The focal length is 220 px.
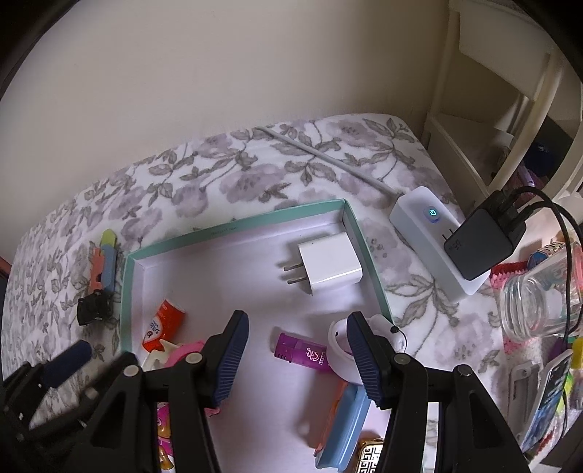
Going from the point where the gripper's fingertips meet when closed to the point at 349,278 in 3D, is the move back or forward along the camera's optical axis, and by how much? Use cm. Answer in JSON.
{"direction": "forward", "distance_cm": 4.0}

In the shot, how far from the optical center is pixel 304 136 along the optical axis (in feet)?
0.941

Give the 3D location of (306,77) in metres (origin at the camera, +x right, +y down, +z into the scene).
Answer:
(0.018, -0.277, 0.265)

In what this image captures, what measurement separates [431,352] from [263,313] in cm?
15.3

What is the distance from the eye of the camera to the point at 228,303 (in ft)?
0.624

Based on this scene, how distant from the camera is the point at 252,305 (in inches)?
7.38

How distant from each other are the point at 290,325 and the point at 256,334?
0.097ft

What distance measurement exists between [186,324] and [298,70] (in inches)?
14.47

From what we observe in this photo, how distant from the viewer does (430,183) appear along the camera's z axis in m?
0.237

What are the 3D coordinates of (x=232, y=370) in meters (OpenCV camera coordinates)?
(-0.026, 0.048, 0.083)

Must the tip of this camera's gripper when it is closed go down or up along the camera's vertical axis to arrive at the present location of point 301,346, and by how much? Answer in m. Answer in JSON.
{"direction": "down", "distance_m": 0.031}

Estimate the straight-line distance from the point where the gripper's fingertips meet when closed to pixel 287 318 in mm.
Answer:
54

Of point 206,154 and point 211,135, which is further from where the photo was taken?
point 211,135

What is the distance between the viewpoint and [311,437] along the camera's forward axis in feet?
0.443

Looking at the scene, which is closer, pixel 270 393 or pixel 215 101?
pixel 270 393

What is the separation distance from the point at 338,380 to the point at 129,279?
0.718 ft

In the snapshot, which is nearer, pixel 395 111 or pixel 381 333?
pixel 381 333

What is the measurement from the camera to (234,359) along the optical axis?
0.089m

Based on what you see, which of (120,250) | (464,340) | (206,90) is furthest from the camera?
(206,90)

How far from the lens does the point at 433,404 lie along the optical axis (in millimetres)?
135

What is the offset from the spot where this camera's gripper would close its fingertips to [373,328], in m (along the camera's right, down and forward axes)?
(0.053, 0.013, 0.015)

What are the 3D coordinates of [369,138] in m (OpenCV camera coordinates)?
(0.107, -0.170, 0.278)

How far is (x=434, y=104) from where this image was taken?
0.282 meters

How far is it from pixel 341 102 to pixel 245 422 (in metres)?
0.444

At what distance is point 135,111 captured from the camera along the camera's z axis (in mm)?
247

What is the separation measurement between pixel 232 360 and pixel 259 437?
0.115 metres

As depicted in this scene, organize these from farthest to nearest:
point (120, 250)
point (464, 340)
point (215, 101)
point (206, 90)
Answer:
point (215, 101) → point (206, 90) → point (120, 250) → point (464, 340)
